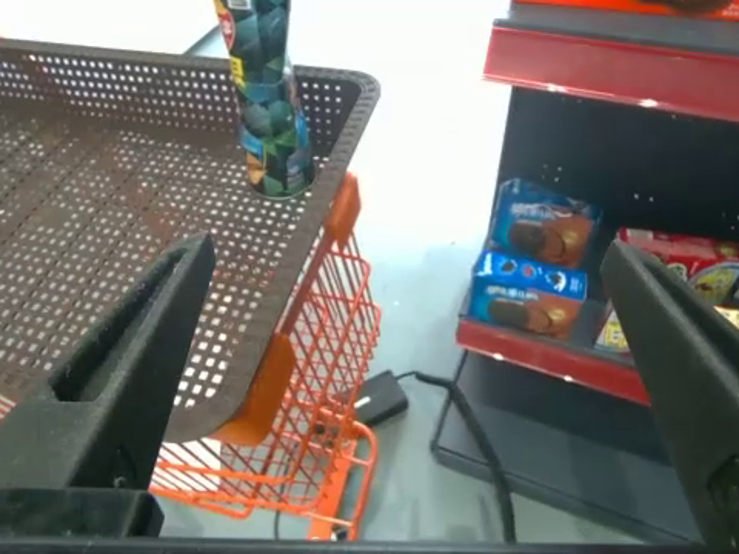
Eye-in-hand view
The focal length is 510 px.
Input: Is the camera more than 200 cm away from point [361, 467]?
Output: no
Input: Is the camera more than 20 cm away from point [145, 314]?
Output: no
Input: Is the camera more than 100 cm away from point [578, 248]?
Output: no
